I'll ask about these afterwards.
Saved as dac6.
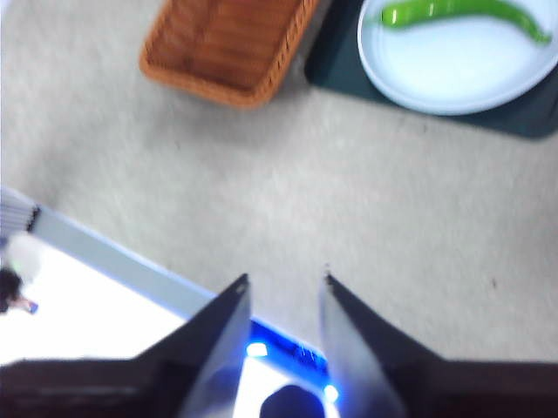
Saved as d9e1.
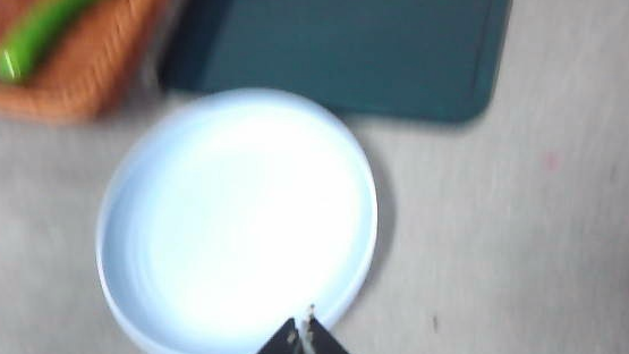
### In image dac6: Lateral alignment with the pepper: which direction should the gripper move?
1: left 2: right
2

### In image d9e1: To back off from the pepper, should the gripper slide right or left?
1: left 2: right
2

